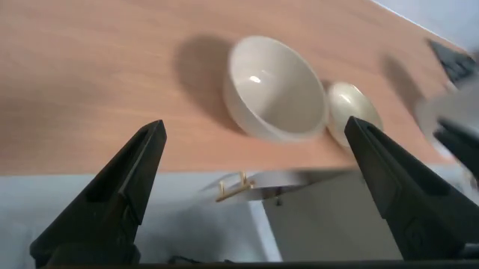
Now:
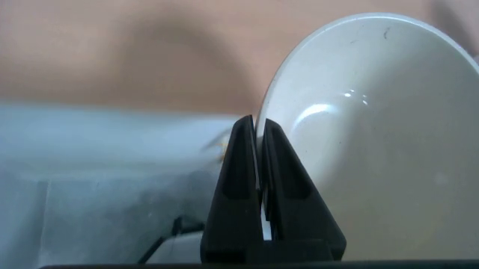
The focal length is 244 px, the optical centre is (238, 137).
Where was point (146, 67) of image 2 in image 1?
[174, 148]
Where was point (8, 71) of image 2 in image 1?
[78, 164]
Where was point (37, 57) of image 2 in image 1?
[97, 149]
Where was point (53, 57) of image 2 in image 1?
[108, 148]
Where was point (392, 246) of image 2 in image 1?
out of view
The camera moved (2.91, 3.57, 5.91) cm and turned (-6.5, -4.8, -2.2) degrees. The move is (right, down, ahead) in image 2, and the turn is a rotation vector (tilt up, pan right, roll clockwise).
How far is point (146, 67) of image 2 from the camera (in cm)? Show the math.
In image 1: (174, 148)
Lens distortion: small
With the camera's turn undone = (174, 148) rotated by (6.5, 4.8, 2.2) degrees = (196, 118)
Shift in y = 118 − 67 = 51 px
Pixels from centre = 118 − 137 = -19 px
Depth = (focal length × move down − pixels from centre × move ahead) ÷ shift = (244 × 3.57 − (-19) × 5.91) ÷ 51 = (871.08 − (-112.29)) ÷ 51 = 983.37 ÷ 51 = 19.3 cm
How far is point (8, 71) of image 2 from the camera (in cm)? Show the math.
In image 1: (78, 164)
Lens distortion: small
With the camera's turn undone = (78, 164) rotated by (6.5, 4.8, 2.2) degrees = (106, 130)
Shift in x = 106 − 8 = 98 px
Pixels from centre = 106 − 238 = -132 px
Depth = (focal length × move right − pixels from centre × move ahead) ÷ shift = (244 × 2.91 − (-132) × 5.91) ÷ 98 = (710.04 − (-780.12)) ÷ 98 = 1490.16 ÷ 98 = 15.2 cm
